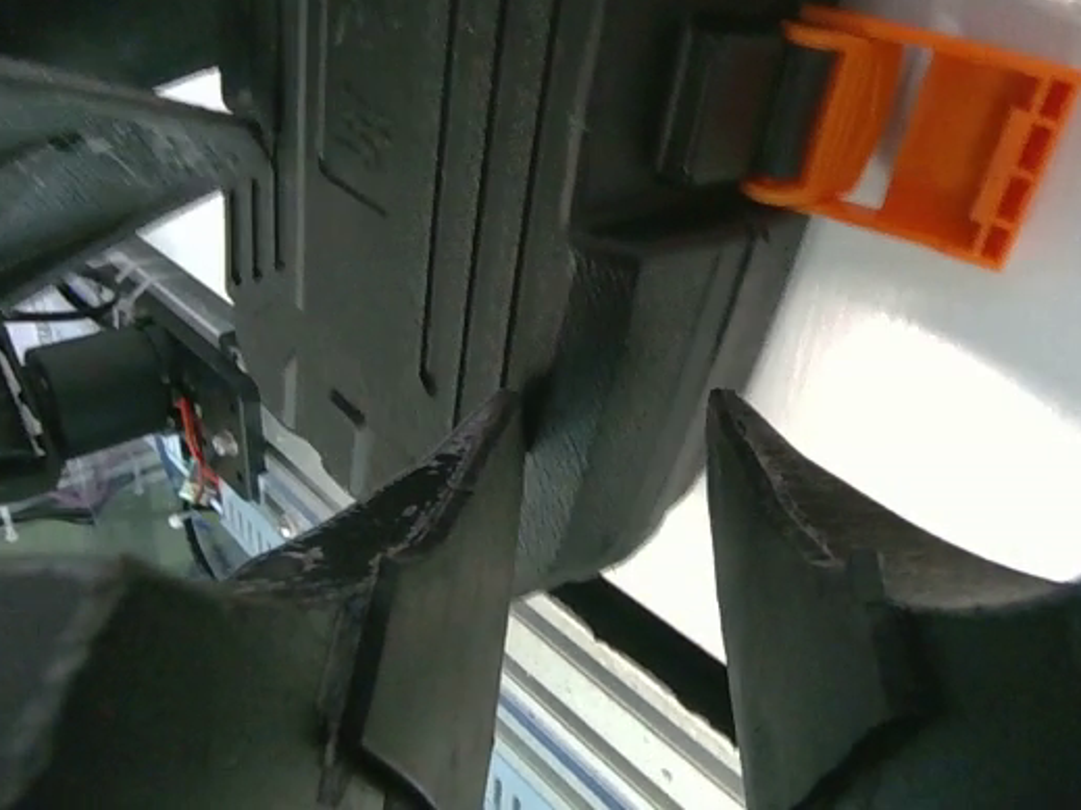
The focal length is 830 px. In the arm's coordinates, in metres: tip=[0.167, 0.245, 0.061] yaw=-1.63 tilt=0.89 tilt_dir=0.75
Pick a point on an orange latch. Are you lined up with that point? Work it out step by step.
Orange latch: at (990, 111)
Going straight down, the gripper lands at: (613, 396)
Error right in the image ≈ 0.045 m
Error up in the image ≈ 0.050 m
Image right, in the arm's axes = (cos(yaw), sin(yaw)) = (cos(-1.63), sin(-1.63)) = (-0.059, -0.998)
Image up, in the arm's axes = (-sin(yaw), cos(yaw)) = (0.998, -0.059)
Move = error right × image right + error up × image up = 0.045 × (-0.059, -0.998) + 0.050 × (0.998, -0.059) = (0.047, -0.048) m
Goal = tip + move = (0.167, 0.245) + (0.047, -0.048) = (0.214, 0.197) m
Length of the move = √(0.047² + (-0.048)²) = 0.067 m
Lined up (within 0.02 m)? 0.067 ≥ 0.02, so no
